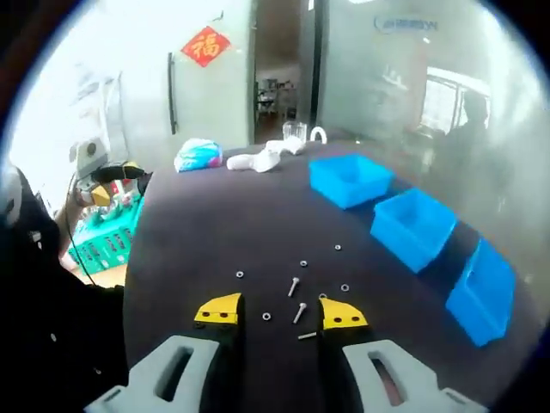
the dark table seen at [198, 241] distance to camera (cm): 25
viewer distance to pixel [360, 89] (cm): 50
Euclidean distance pixel [391, 120] to the dark table seen at [198, 241] (cm): 60
camera proximity pixel [238, 87] vs pixel [391, 120]: pixel [391, 120]
larger camera distance pixel [302, 350] or pixel [161, 274]: pixel [161, 274]
